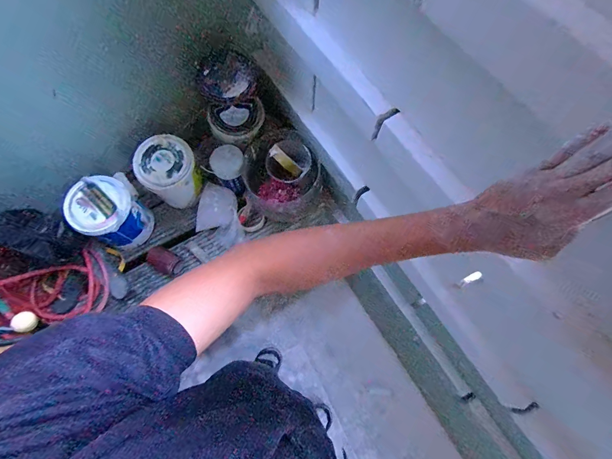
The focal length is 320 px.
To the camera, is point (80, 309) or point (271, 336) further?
point (271, 336)

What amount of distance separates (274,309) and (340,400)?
19.83 inches

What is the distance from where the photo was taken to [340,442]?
134.7 centimetres

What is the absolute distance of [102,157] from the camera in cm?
96.7

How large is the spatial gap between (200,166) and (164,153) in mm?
118

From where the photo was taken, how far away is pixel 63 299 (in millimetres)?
1005

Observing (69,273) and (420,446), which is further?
(420,446)

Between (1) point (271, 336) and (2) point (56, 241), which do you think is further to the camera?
(1) point (271, 336)

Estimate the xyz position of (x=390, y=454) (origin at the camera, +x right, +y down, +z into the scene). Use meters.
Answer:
(0.359, 0.958, 1.330)

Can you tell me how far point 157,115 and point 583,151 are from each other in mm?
993

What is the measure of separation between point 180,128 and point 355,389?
4.158 feet

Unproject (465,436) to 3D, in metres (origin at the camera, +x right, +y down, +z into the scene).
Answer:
(0.646, 0.843, 1.278)

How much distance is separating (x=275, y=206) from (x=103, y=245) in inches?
22.21

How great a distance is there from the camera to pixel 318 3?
2.287ft

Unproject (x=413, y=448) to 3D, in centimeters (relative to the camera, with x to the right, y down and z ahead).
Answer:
(45.5, 93.0, 132.9)

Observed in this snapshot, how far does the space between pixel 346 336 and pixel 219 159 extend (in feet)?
3.194

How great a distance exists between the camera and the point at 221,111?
970 millimetres

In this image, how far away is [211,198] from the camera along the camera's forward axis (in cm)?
113.8

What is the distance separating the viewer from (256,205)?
1098 millimetres

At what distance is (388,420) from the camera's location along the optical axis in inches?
53.77

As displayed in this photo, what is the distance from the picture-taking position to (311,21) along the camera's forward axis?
2.442 feet
